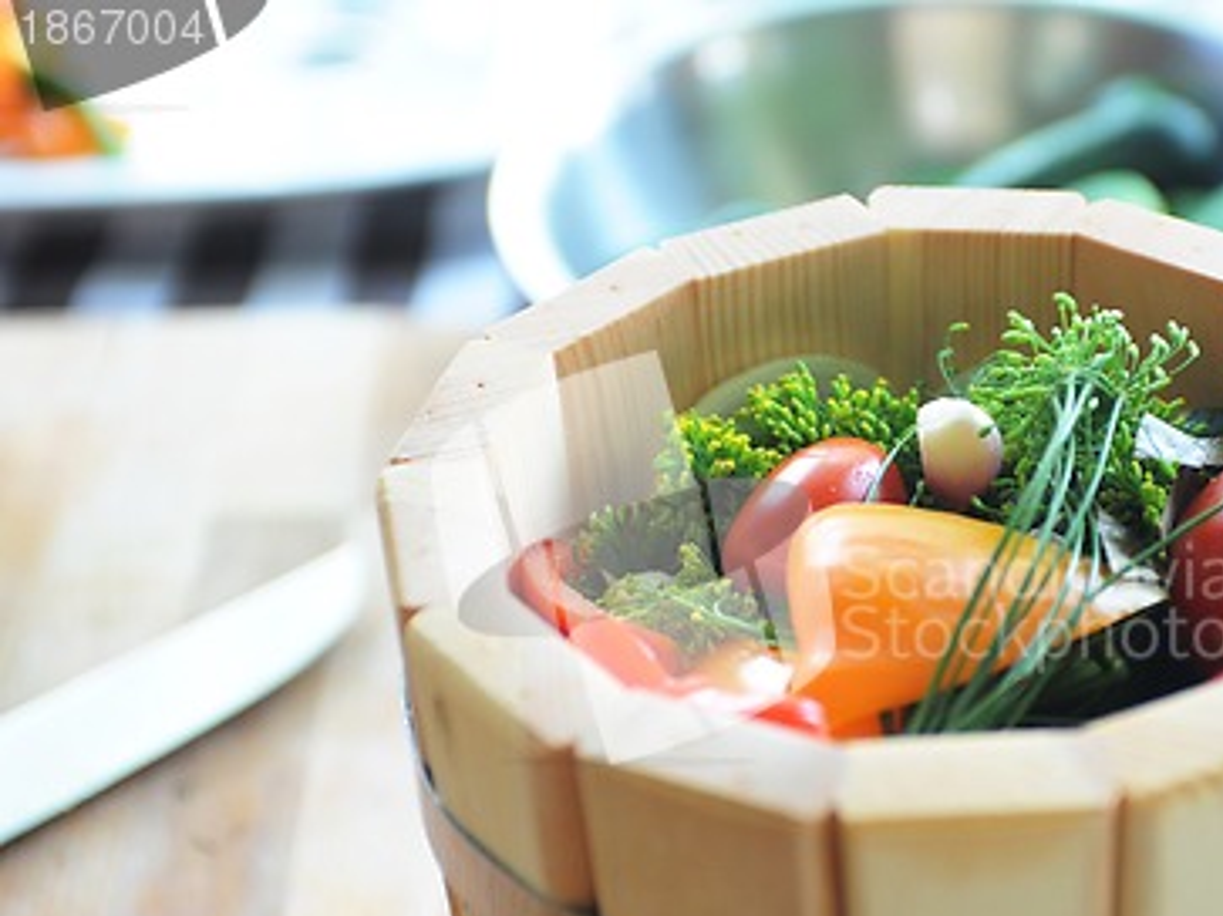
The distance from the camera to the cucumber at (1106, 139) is 113.3 centimetres.
